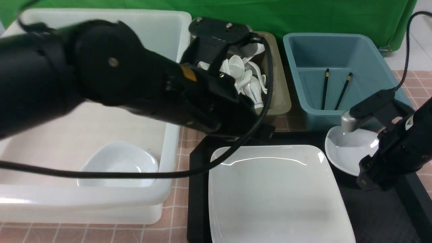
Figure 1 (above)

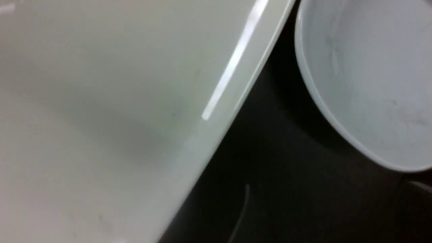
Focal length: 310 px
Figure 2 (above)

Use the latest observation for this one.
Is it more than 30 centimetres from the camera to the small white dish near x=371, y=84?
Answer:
No.
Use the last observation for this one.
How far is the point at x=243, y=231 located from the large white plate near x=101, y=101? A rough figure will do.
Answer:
12 centimetres.
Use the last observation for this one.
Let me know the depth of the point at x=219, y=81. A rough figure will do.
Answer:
17 centimetres.
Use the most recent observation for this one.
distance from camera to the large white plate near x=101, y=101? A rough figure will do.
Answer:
17 centimetres.
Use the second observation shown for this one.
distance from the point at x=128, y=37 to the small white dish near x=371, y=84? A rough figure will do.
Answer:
14 centimetres.
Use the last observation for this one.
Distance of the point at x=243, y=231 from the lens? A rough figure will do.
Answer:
19 centimetres.
